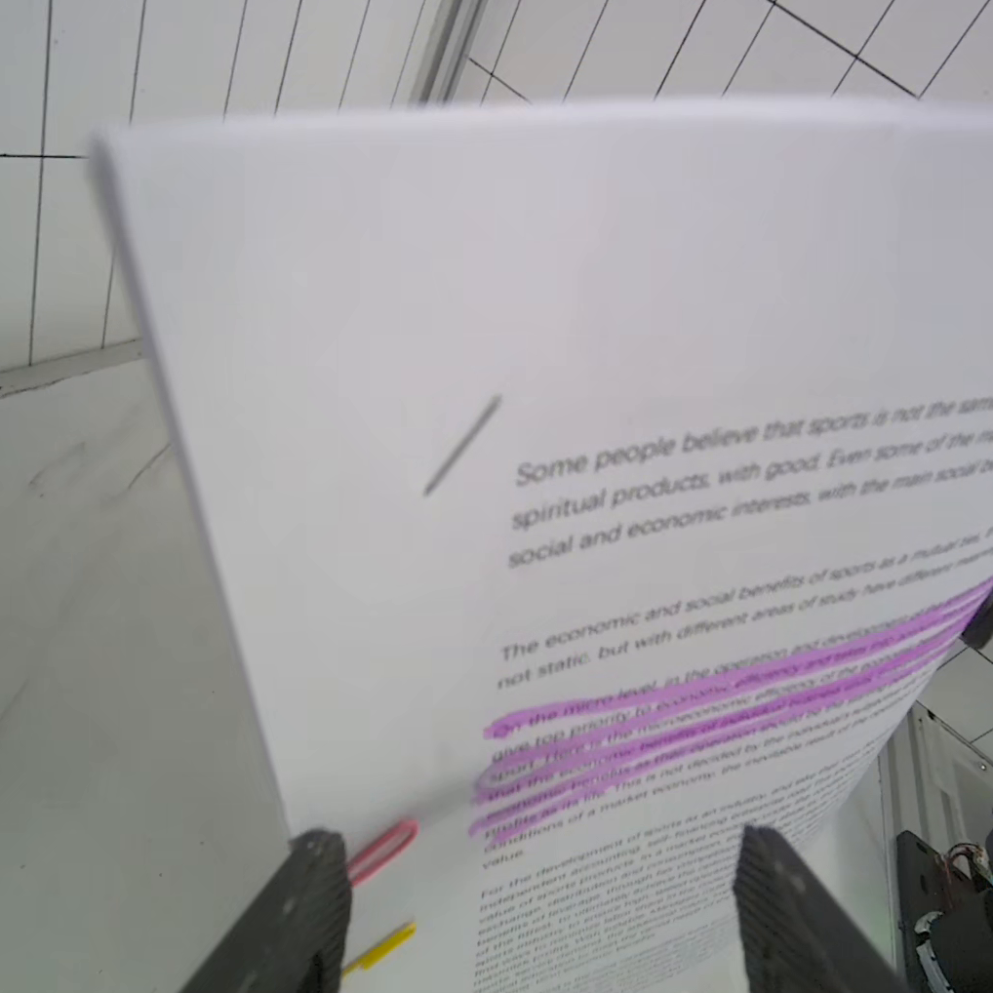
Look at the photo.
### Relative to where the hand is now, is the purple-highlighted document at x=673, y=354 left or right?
Looks like right.

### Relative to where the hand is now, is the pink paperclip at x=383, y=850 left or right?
Looks like left.

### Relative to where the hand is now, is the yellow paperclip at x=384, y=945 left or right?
Looks like left.

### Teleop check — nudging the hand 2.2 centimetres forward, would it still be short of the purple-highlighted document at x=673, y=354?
No

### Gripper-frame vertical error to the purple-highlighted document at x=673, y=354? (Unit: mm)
Shift 67 millimetres up.

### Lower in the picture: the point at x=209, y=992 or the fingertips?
In the picture, the point at x=209, y=992 appears lower than the fingertips.

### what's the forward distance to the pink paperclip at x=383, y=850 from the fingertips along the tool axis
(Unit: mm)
About 10 millimetres along the axis.

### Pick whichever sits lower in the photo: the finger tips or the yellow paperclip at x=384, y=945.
The yellow paperclip at x=384, y=945 is lower in the photo.

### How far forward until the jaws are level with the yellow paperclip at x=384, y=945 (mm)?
I'd say 14 millimetres.

